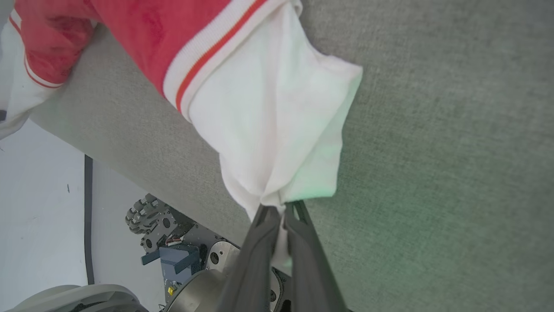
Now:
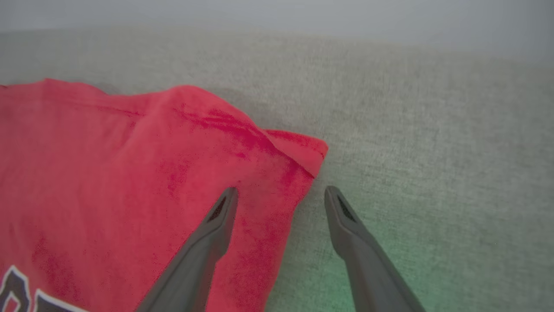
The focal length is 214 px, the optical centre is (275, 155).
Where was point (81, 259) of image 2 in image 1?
out of view
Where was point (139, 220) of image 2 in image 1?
out of view
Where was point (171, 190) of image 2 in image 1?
out of view
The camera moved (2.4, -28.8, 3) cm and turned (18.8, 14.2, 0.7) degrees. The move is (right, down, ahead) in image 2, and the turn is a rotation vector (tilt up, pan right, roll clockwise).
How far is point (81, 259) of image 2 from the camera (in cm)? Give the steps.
Match in image 1: out of view, so can't triangulate
Depth ≈ 15.3 cm
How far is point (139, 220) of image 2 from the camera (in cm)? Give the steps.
Match in image 1: out of view, so can't triangulate
Depth ≈ 15.3 cm
